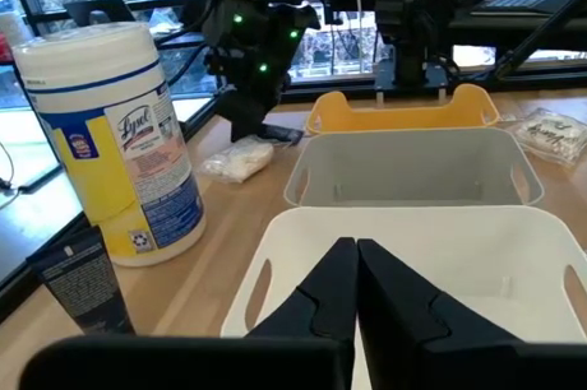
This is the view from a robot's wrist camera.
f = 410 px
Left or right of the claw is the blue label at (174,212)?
left
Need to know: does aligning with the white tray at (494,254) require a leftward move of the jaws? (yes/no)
no
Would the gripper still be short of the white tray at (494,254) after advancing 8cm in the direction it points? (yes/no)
yes
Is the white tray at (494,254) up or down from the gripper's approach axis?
down
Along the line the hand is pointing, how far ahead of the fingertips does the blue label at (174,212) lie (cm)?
around 26.4cm
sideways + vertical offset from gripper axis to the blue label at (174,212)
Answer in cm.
left: 14.6cm, down: 10.4cm
